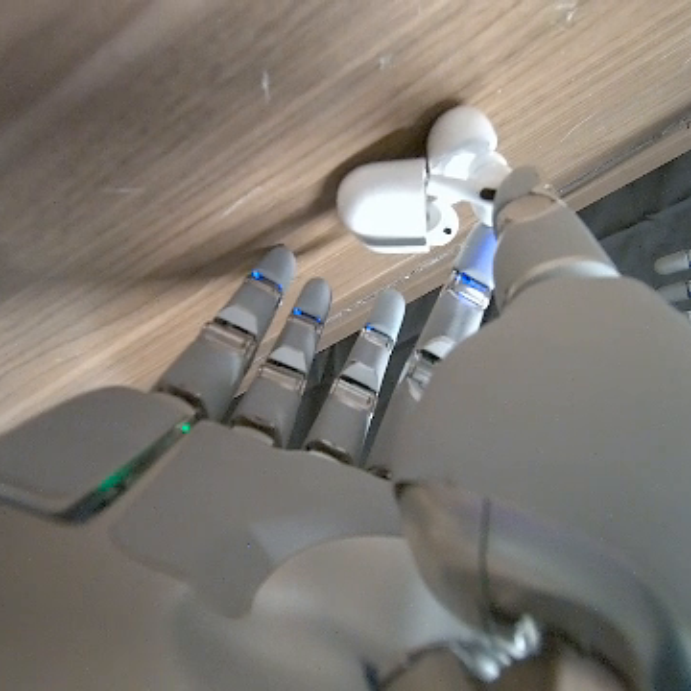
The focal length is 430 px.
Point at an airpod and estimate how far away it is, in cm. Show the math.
Position in the image: (396, 198)
Opposite edges: (357, 237), (494, 152)
Size in pixels = sqrt((494 - 357)^2 + (237 - 152)^2) = 161 px
True size: about 4.9 cm
Depth = focal length * true size / size in pixels = 430 * 4.9 / 161 = 13.1 cm
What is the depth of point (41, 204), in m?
0.091
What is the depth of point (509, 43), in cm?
11.9
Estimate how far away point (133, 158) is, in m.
0.091
